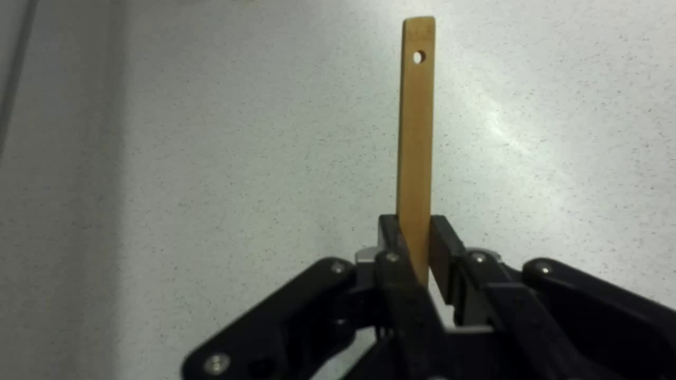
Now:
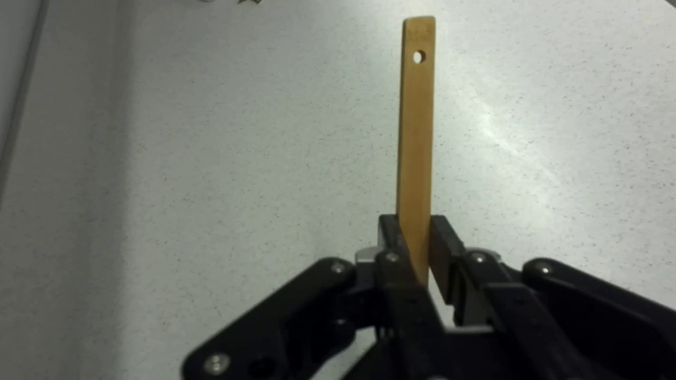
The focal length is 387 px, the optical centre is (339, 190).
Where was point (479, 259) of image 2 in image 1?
on the gripper
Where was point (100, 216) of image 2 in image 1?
[94, 222]
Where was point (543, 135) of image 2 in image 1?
[556, 133]
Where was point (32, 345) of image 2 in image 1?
[23, 361]
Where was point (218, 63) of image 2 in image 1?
[214, 61]
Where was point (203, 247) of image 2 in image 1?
[200, 255]
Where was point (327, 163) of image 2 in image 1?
[328, 165]
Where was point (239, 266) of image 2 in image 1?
[238, 274]
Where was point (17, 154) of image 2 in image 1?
[5, 161]
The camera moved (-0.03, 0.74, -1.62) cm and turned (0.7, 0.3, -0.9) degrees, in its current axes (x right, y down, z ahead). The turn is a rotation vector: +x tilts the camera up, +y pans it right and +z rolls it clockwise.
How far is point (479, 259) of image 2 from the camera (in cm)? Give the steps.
In image 1: it moves with the camera, so can't triangulate
Depth ~ 12.5 cm
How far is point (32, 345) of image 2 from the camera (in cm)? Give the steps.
In image 1: (23, 361)
Lens distortion: small
Corrected for the turn = (23, 361) rotated by (-0.7, -0.3, 0.9) degrees = (15, 362)
Disparity in x = 15 - 32 = -17 px
Pixels from centre = 15 - 339 = -324 px
Depth = (focal length * move right - pixels from centre * move ahead) / disparity = (387 * (-0.03) - (-324) * (-1.62)) / (-17) = (-11.61 - 524.88) / (-17) = -536.49 / (-17) = 31.6 cm
